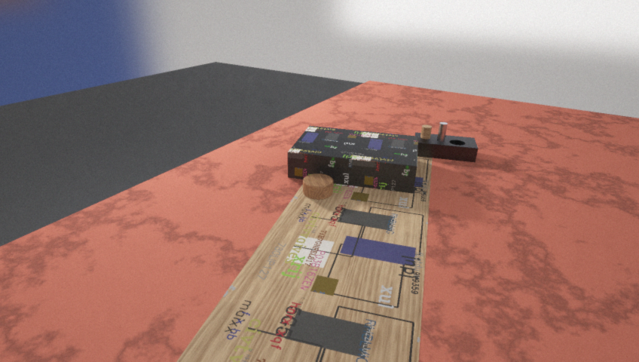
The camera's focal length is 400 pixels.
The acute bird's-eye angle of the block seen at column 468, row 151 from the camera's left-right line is 13°.
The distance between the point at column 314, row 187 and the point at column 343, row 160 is 8 cm.
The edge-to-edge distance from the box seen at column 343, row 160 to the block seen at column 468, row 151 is 2 cm.
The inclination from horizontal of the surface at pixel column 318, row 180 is 0°.
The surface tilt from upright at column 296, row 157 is 1°.
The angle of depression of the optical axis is 26°.
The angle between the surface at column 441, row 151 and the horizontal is 90°.
